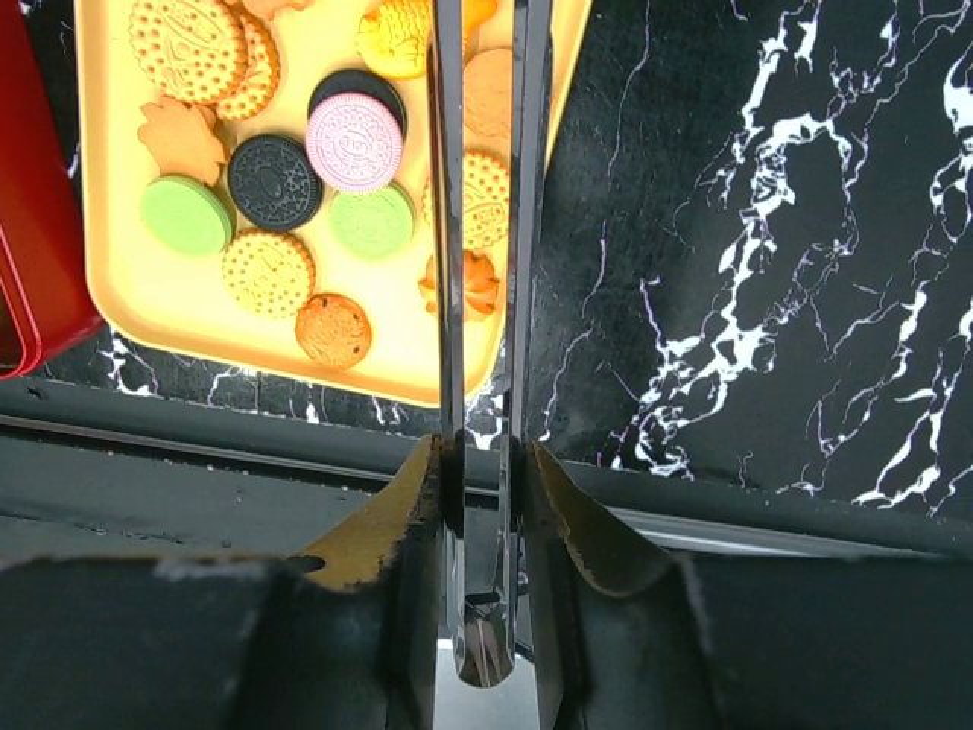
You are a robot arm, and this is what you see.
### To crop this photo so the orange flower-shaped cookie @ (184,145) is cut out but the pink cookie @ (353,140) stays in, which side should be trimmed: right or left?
left

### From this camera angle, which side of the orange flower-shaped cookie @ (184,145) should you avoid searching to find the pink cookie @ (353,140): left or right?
left

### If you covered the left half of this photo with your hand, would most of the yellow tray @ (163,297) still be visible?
no

